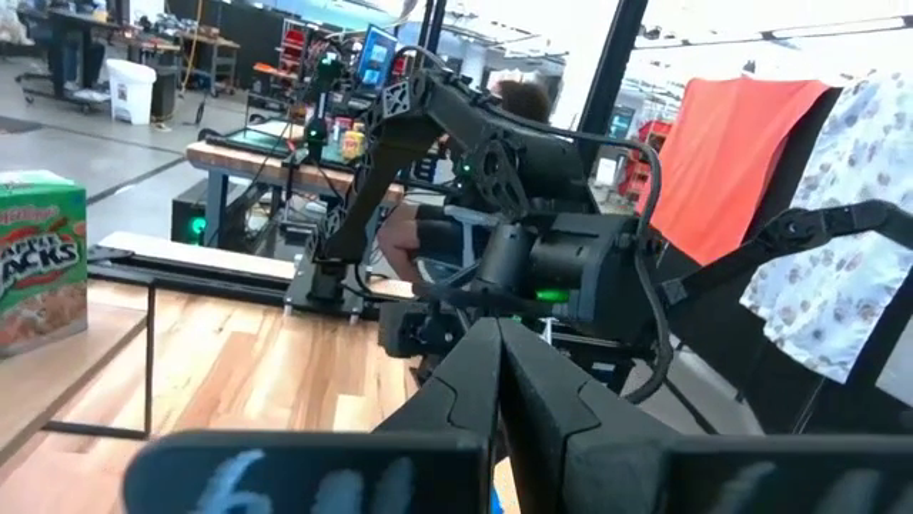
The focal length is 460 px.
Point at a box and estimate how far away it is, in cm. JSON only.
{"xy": [43, 199], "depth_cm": 31.6}
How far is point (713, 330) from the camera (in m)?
2.952
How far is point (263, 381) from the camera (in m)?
0.590
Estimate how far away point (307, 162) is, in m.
1.778
